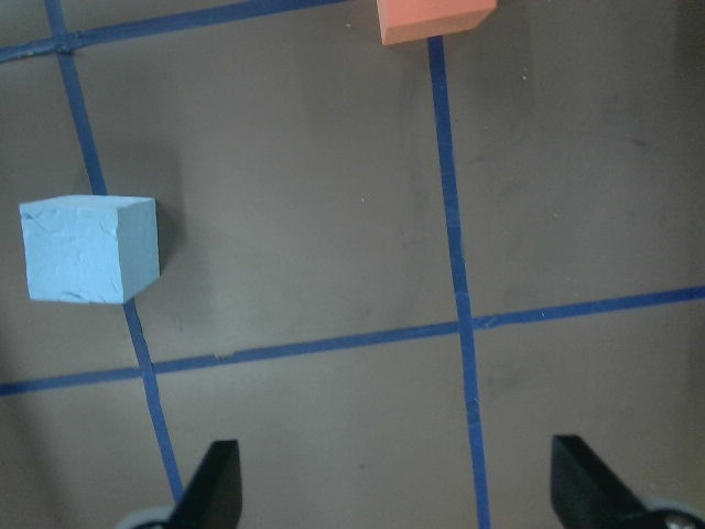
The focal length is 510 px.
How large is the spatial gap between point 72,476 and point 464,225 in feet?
1.224

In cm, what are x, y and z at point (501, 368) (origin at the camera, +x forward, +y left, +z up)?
(38.7, -11.1, -7.9)

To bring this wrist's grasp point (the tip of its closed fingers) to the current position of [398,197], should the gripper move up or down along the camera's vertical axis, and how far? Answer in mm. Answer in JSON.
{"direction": "up", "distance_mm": 104}

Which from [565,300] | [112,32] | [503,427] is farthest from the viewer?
[503,427]

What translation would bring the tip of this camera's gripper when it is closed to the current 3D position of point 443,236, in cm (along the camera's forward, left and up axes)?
(20.3, -5.1, 7.8)

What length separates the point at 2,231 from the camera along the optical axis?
1.211 feet

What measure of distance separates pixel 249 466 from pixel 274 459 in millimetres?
22

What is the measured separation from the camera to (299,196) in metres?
0.358

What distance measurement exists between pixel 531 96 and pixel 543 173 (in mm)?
52

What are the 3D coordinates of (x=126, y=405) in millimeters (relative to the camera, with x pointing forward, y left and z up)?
(401, 179, -110)

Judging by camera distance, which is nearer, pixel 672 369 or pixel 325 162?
pixel 325 162

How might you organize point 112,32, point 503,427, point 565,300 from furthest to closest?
point 503,427, point 565,300, point 112,32

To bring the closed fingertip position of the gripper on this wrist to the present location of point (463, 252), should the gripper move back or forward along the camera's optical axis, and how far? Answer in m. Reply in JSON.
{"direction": "forward", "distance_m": 0.205}

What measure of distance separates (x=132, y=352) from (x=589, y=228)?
13.68 inches

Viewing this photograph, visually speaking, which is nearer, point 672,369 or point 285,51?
point 285,51

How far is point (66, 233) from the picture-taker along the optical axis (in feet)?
1.005

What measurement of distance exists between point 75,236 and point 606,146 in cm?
34.5

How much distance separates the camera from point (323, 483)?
415mm

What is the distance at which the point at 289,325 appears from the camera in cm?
38.2

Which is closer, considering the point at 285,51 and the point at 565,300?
the point at 285,51

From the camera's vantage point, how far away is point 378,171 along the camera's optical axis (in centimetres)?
35.2

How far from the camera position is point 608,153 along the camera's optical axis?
34.7cm

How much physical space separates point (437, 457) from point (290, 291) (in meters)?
0.178

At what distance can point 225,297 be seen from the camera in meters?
0.377

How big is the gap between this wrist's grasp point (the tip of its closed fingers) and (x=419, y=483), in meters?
0.283

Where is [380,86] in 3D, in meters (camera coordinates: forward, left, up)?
(0.339, -0.017, 0.118)

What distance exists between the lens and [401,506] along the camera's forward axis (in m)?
0.419
